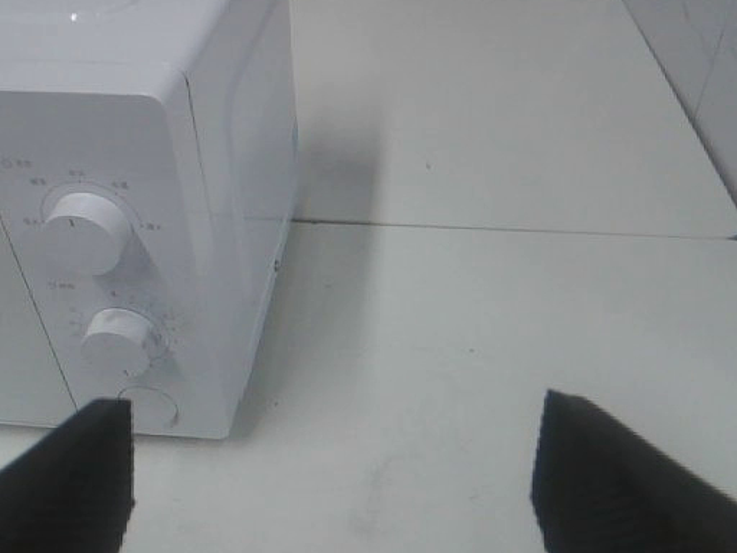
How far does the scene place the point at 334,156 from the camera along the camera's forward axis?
728 mm

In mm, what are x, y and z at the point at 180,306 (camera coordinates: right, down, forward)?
(-98, 15, 371)

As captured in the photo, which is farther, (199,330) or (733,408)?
(733,408)

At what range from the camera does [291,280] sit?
1.911 feet

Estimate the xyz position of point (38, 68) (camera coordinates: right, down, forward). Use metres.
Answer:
(-0.146, -0.092, 0.312)

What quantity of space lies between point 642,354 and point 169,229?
1.166 feet

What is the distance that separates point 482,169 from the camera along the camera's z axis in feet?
2.327

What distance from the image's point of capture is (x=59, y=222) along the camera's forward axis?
0.319m

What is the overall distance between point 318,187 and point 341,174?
3.1cm

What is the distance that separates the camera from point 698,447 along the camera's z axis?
1.540 ft

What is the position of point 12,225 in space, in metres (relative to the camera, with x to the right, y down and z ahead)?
(-0.173, -0.025, 0.343)

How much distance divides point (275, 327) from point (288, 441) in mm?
105

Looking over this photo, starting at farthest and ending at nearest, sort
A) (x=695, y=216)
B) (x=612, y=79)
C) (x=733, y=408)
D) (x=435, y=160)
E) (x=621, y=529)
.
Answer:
(x=612, y=79) > (x=435, y=160) > (x=695, y=216) > (x=733, y=408) > (x=621, y=529)

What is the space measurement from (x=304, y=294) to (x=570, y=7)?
2.296ft

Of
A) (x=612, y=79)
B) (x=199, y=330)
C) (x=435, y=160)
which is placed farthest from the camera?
(x=612, y=79)

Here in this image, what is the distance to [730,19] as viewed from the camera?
70.0 centimetres

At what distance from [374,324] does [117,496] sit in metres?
0.439

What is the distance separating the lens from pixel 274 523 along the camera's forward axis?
42.0 cm

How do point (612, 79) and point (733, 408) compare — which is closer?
point (733, 408)

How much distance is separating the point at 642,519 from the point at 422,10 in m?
1.024

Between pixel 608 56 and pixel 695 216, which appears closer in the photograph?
pixel 695 216

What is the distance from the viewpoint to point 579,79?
33.88 inches

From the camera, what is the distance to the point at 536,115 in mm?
793
